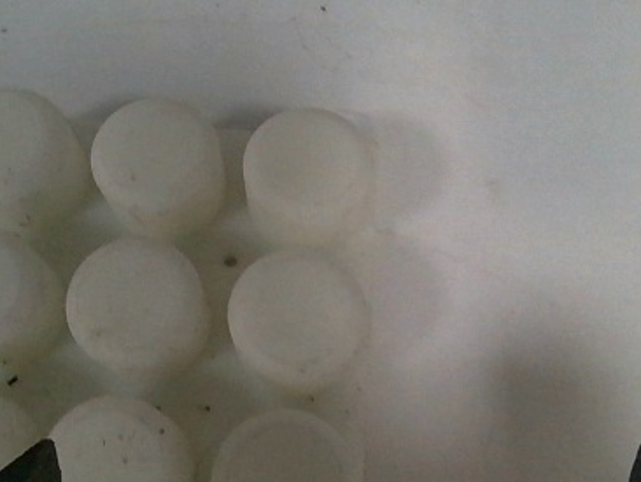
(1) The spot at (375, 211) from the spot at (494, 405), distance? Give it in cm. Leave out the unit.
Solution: 5.1
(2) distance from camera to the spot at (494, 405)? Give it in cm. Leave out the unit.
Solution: 14.8
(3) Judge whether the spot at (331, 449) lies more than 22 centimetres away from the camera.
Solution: No.
